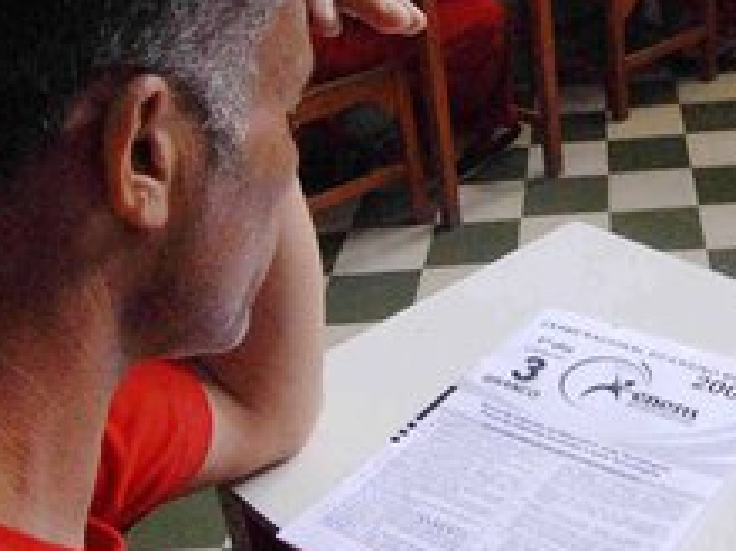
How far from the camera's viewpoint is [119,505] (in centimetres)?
94

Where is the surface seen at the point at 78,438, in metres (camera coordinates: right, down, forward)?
(-0.15, 0.09, 0.67)

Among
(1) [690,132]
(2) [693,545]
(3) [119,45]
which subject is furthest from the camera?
(1) [690,132]

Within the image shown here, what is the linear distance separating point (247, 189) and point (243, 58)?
0.24ft

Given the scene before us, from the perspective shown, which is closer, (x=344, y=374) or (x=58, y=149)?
(x=58, y=149)

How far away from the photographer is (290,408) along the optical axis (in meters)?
1.00

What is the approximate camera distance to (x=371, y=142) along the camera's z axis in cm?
351

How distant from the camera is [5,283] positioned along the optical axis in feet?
1.91

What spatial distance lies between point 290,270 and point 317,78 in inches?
73.1

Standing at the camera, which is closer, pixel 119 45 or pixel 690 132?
pixel 119 45

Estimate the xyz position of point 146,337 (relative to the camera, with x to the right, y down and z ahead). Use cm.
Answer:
(-12, 3, 66)

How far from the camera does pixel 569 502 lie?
88 cm

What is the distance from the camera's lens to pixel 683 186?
9.93 feet

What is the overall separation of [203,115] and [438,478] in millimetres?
430

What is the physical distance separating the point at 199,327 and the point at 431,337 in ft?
1.50

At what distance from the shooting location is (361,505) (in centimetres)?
93

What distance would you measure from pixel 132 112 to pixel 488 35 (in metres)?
2.71

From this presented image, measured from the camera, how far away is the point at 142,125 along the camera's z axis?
577 millimetres

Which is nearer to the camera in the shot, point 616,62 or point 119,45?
point 119,45

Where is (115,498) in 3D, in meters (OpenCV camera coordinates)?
(-0.19, 0.17, 0.93)

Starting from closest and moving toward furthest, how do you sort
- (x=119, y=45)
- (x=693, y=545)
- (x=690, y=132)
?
(x=119, y=45)
(x=693, y=545)
(x=690, y=132)

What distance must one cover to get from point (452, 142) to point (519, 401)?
206cm

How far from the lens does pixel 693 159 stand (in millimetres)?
3164
